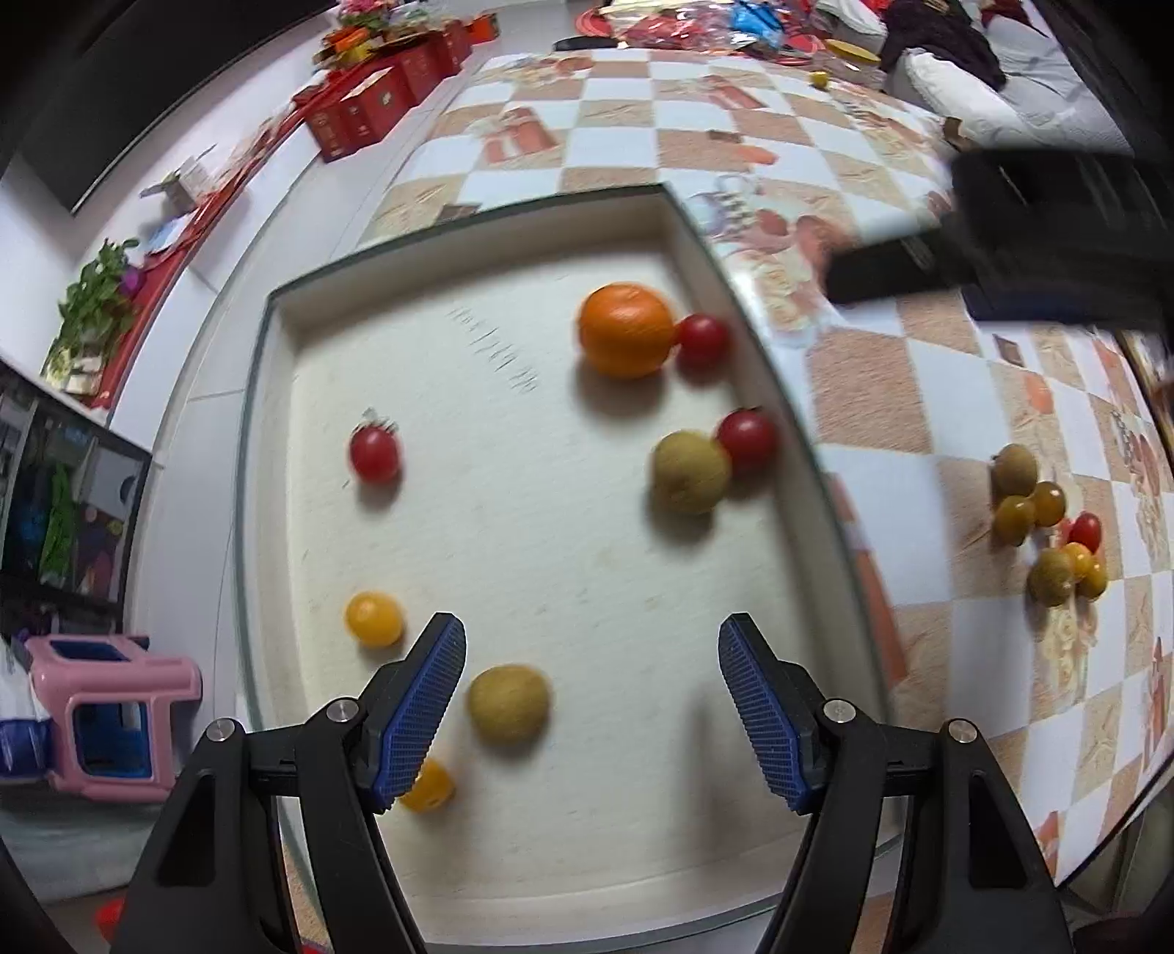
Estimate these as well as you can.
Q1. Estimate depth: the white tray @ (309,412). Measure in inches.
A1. Approx. 7.3 inches.

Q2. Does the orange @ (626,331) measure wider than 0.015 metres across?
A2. Yes.

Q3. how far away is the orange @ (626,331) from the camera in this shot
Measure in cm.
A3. Approx. 15.1 centimetres.

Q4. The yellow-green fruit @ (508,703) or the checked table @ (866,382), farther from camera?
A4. The checked table.

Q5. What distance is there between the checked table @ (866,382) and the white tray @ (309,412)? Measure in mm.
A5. Approx. 263 millimetres.

